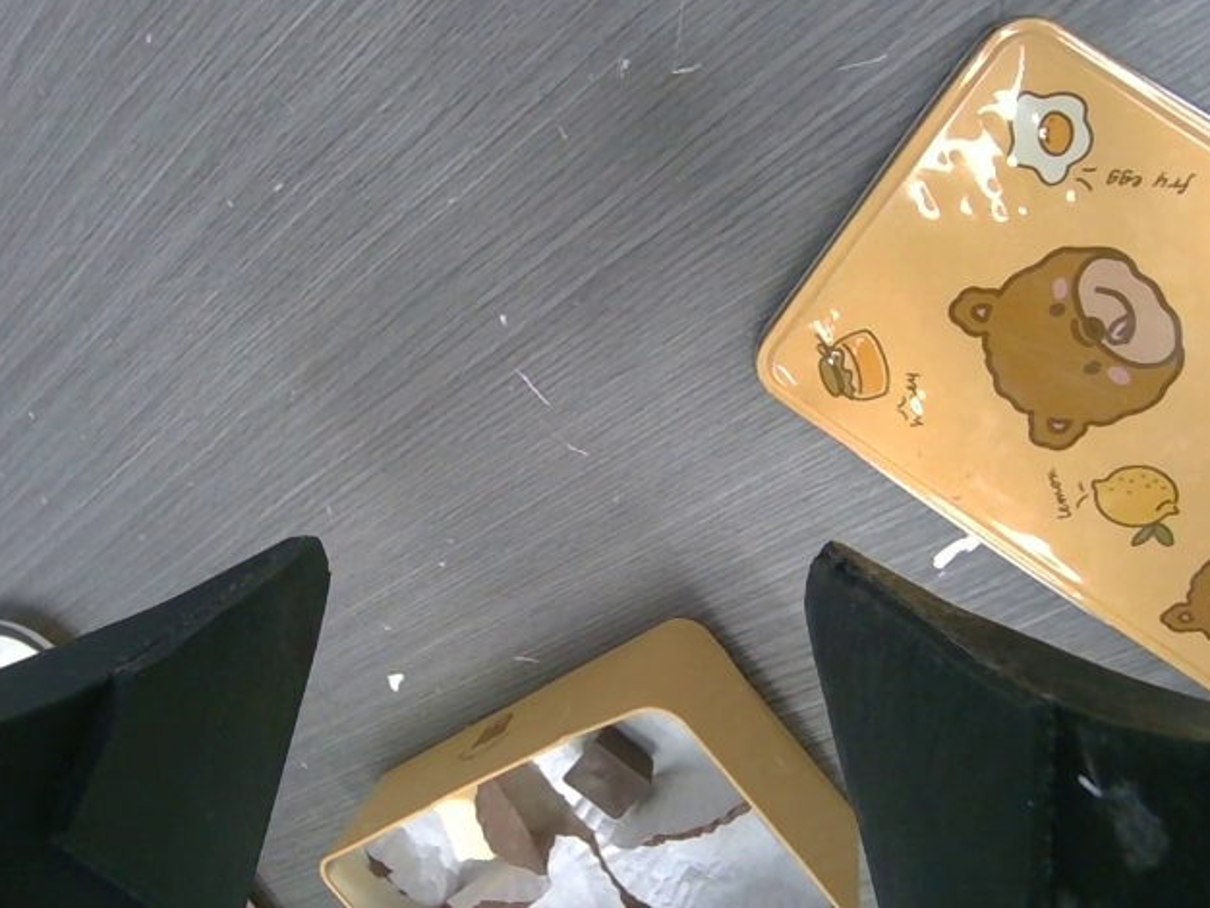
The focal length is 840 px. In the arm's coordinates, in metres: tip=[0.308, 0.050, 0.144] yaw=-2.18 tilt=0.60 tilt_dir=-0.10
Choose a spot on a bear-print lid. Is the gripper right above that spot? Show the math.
Bear-print lid: at (1089, 329)
Spot straight below the gripper: (694, 371)
Error right in the image ≈ 0.107 m
Error up in the image ≈ 0.023 m
Image right, in the arm's axes = (cos(yaw), sin(yaw)) = (cos(-2.18), sin(-2.18)) = (-0.572, -0.820)
Image up, in the arm's axes = (-sin(yaw), cos(yaw)) = (0.820, -0.572)
Move = error right × image right + error up × image up = 0.107 × (-0.572, -0.820) + 0.023 × (0.820, -0.572) = (-0.042, -0.101) m
New position = tip + move = (0.308, 0.050) + (-0.042, -0.101) = (0.266, -0.051) m
Length of the move = √((-0.042)² + (-0.101)²) = 0.109 m
Lined up (within 0.02 m)? 0.109 ≥ 0.02, so no
